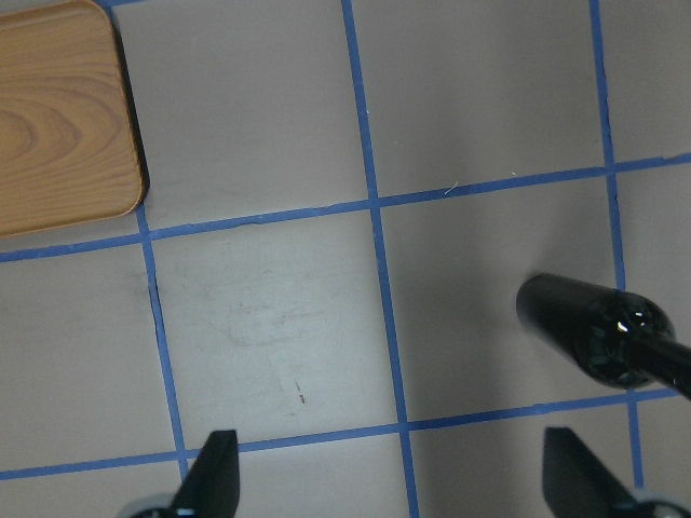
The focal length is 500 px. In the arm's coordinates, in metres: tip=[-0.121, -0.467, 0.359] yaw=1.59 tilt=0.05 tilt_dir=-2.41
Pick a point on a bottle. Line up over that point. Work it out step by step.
Bottle: pixel (612, 331)
Where the gripper would land: (372, 291)
Gap right in the picture ≈ 0.167 m
Gap up in the picture ≈ -0.006 m
Picture right, in the arm's axes = (cos(yaw), sin(yaw)) = (cos(1.59), sin(1.59)) = (-0.019, 1.000)
Picture up, in the arm's axes = (-sin(yaw), cos(yaw)) = (-1.000, -0.019)
Move = gap right * picture right + gap up * picture up = 0.167 * (-0.019, 1.000) + (-0.006) * (-1.000, -0.019) = (0.003, 0.167) m
Goal = tip + move = (-0.121, -0.467) + (0.003, 0.167) = (-0.118, -0.300) m
Length of the move = sqrt(0.003^2 + 0.167^2) = 0.167 m
Already lined up (within 0.02 m)? 0.167 >= 0.02, so no
